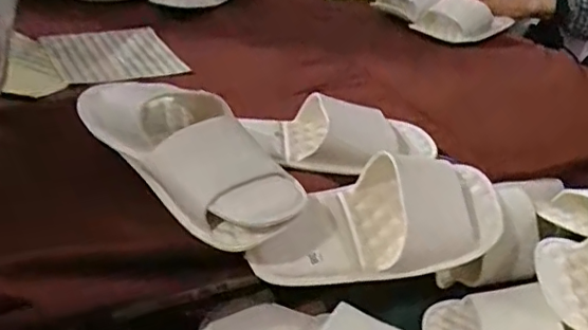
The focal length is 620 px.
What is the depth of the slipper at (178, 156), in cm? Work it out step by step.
Opposite edges: (102, 83), (261, 242)
Physical span across the line of sight ≈ 20.5 cm
Span in pixels = √((261 − 102)² + (242 − 83)²) = 225 px
Distance = focal length × physical span ÷ span in pixels = 620 × 20.5 ÷ 225 = 56.5 cm
